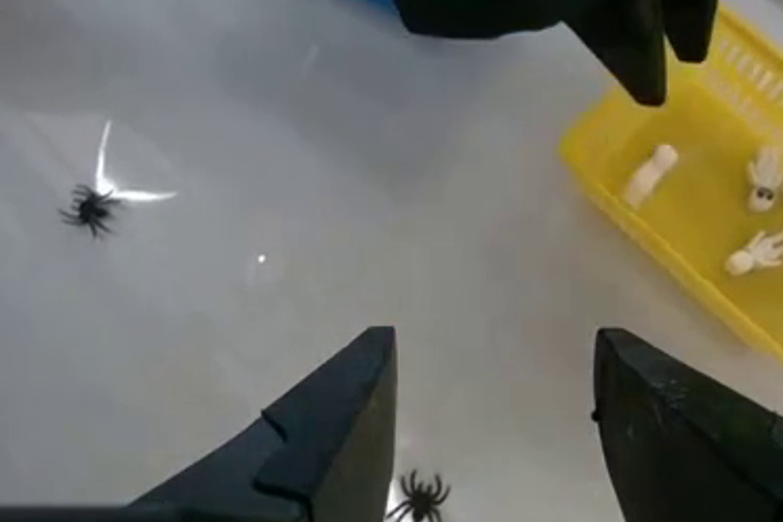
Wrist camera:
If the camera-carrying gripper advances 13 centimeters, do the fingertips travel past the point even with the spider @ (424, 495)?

No.

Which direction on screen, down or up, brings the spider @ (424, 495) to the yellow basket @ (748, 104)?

Up.

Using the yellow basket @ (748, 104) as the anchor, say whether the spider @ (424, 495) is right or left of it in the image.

Left.

